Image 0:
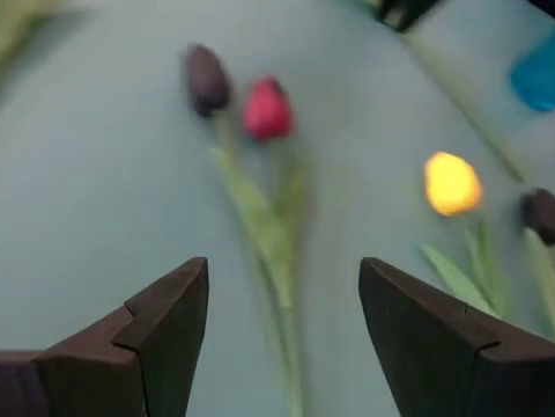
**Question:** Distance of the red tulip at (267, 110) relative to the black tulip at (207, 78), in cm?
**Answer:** about 4.5 cm

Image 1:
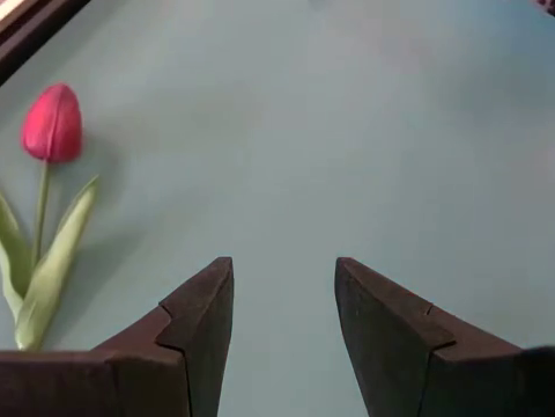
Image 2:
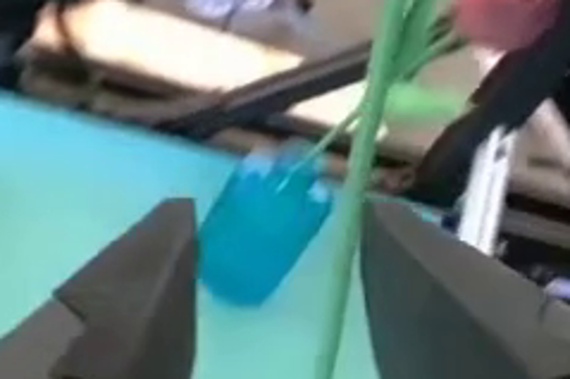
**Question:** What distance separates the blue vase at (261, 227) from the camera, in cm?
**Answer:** about 46.8 cm

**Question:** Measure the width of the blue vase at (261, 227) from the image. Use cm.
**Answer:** about 6.4 cm

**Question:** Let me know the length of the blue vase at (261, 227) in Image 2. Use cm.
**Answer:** about 11.3 cm

